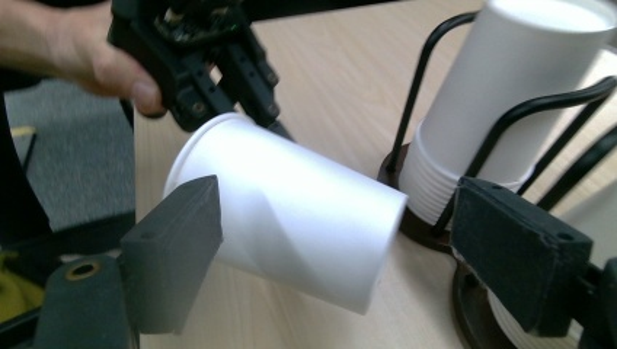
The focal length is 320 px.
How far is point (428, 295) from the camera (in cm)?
20.7
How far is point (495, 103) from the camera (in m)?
0.156
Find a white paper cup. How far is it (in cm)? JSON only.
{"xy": [312, 215], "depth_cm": 12.4}
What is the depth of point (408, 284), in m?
0.212
